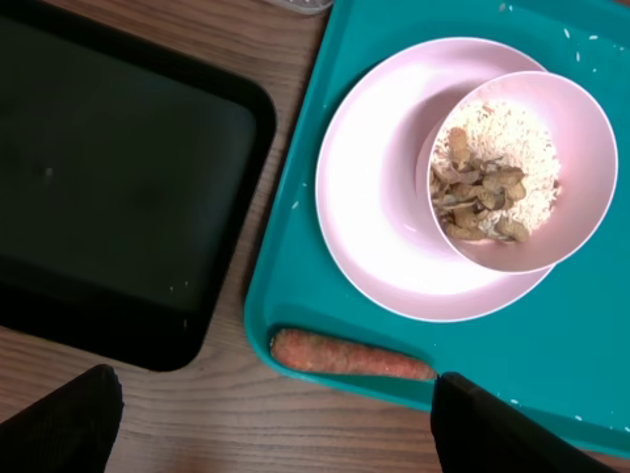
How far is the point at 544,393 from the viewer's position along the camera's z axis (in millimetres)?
349

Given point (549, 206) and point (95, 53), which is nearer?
point (95, 53)

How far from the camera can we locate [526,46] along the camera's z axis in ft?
1.003

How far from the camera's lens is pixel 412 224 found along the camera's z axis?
0.986 feet

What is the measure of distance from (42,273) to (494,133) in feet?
1.018

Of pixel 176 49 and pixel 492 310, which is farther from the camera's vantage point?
pixel 492 310

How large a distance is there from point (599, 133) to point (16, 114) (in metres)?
0.365

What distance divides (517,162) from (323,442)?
0.803 ft

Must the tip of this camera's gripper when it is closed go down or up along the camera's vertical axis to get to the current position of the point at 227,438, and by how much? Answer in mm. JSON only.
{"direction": "down", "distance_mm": 119}

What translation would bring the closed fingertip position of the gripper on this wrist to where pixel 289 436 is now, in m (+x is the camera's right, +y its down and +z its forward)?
(-0.011, 0.119, 0.230)

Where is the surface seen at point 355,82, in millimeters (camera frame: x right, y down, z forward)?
(26, -103, 289)

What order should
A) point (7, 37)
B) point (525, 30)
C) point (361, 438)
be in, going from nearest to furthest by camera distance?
point (7, 37) < point (525, 30) < point (361, 438)

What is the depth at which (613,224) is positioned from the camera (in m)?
0.336

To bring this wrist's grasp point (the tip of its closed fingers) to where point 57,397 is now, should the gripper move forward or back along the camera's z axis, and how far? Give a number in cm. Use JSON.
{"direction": "back", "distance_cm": 2.3}

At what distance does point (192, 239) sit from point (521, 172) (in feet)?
0.712

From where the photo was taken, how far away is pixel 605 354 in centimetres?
35.2

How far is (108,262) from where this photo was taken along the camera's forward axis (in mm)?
282

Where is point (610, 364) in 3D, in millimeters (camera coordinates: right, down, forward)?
(233, 101, 354)

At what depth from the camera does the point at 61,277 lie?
0.914ft

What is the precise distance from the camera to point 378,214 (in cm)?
29.9

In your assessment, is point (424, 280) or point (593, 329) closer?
point (424, 280)

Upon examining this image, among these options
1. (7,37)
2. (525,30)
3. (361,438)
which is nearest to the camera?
(7,37)

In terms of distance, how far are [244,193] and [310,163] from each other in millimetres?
49

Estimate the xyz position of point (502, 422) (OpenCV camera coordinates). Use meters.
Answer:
(0.031, 0.031, 0.072)

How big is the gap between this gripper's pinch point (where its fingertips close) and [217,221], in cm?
20.8

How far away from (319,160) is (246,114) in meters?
0.058

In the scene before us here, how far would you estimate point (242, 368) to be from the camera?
31.0cm
